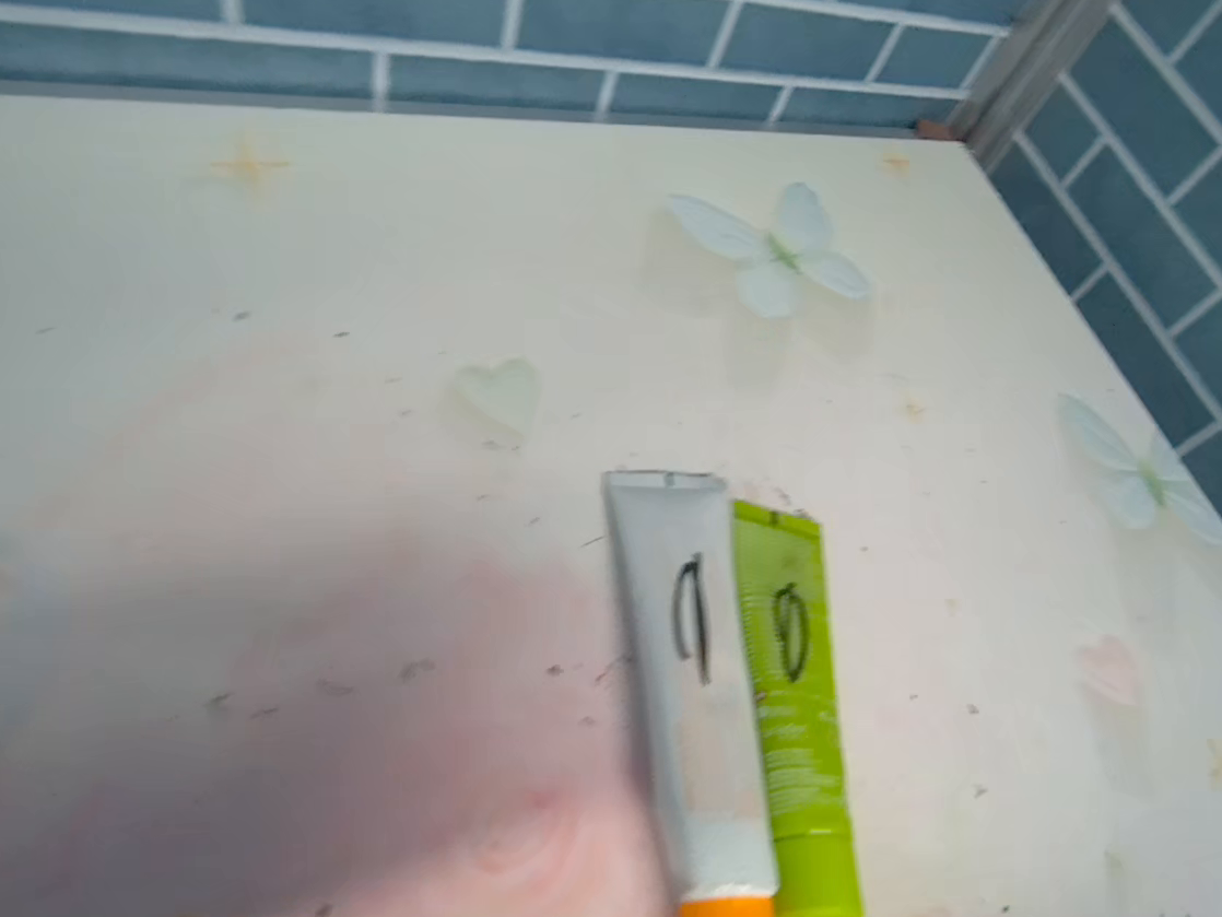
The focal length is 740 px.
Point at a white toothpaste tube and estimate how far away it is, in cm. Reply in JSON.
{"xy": [668, 513], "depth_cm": 27.4}
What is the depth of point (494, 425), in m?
0.282
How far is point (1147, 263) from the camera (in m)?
0.468
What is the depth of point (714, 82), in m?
0.426
